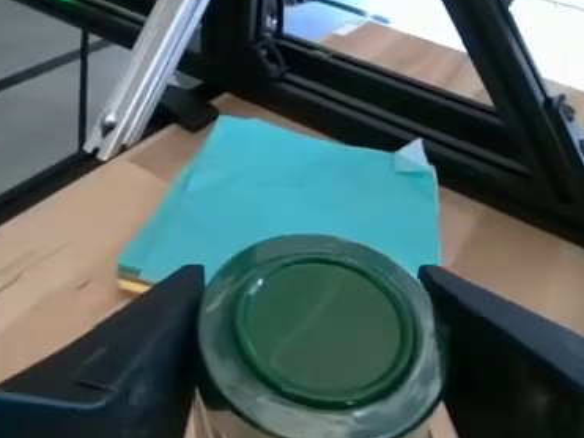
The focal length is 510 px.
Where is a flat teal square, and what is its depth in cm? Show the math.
Pixel: (288, 207)
Edge pixels: (159, 203), (437, 189)
Apparent size = √((437 − 159)² + (203 − 189)²) = 278 px
Actual size ≈ 13.9 cm
Distance from the camera = focal length × actual size / apparent size = 510 × 13.9 / 278 = 25.5 cm
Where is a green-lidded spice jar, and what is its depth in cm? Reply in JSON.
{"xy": [320, 331], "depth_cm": 8.5}
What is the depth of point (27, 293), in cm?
21.7
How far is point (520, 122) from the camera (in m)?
0.255
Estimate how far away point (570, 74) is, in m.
2.085
